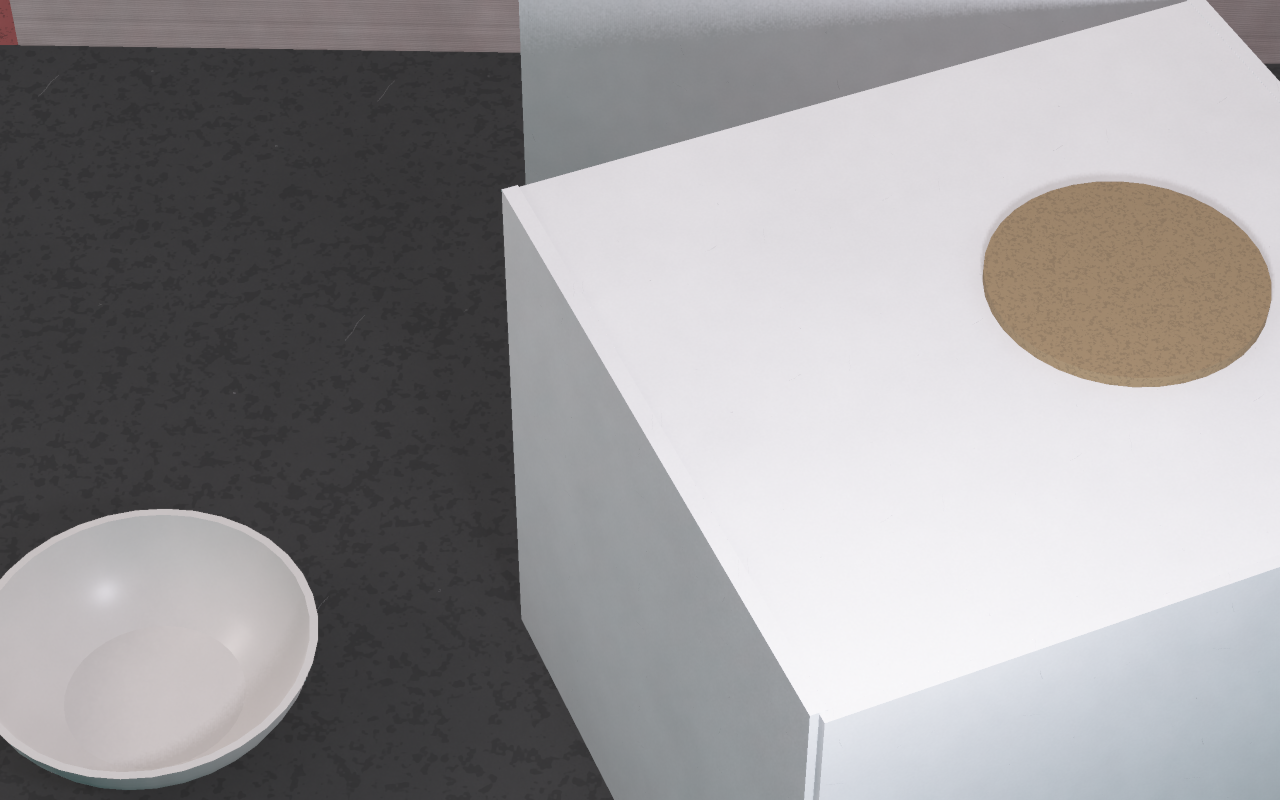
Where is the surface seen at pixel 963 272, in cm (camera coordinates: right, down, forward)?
(10.1, -4.0, 89.7)

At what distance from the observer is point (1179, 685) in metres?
0.83

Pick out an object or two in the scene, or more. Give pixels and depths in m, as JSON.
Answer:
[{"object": "bowl", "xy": [151, 647], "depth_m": 1.063}]

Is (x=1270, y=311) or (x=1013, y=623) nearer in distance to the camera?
(x=1013, y=623)

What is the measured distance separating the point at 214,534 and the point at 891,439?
32.1cm

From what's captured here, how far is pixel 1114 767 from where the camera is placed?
33.51 inches

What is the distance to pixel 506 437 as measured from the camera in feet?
3.75

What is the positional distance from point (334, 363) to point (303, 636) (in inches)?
6.70

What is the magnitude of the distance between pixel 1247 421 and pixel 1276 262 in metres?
0.07

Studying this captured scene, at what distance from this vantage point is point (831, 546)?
2.682ft

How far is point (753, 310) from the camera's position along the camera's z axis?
2.903 feet

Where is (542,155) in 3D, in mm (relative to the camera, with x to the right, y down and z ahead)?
(-39, -98, 1154)

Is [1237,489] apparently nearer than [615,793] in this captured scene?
Yes

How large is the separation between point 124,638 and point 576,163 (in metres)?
0.26

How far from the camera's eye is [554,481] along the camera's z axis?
3.176ft

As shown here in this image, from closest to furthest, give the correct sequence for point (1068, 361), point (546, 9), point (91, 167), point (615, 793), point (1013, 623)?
1. point (1013, 623)
2. point (1068, 361)
3. point (615, 793)
4. point (546, 9)
5. point (91, 167)

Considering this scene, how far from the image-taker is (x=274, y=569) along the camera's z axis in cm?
105.4

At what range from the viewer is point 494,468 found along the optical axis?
3.711 ft
